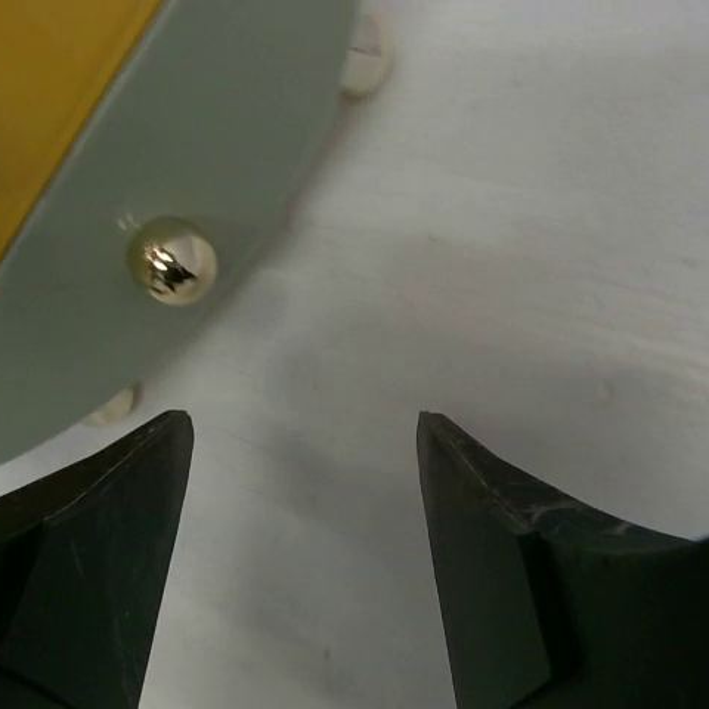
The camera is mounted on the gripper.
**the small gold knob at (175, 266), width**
Approximately 1.9 cm

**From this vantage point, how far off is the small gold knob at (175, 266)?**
Approximately 13.9 cm

